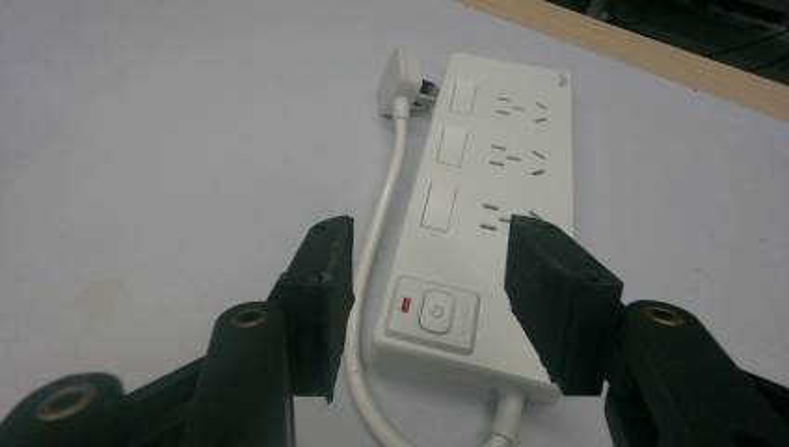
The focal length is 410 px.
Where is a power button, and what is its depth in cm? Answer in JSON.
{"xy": [434, 311], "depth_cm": 17.4}
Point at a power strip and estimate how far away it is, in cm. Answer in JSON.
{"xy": [482, 176], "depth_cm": 22.1}
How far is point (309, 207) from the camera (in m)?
0.236
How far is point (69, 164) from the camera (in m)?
0.252
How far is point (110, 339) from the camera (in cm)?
19.0
